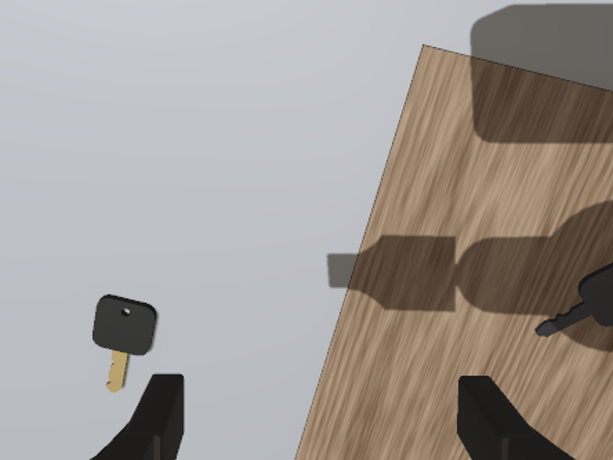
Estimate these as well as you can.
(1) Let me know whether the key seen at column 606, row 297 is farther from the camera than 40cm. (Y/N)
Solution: N.
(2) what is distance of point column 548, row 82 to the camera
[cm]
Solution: 25.1cm.
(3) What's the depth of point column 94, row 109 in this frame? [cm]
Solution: 26.4cm.
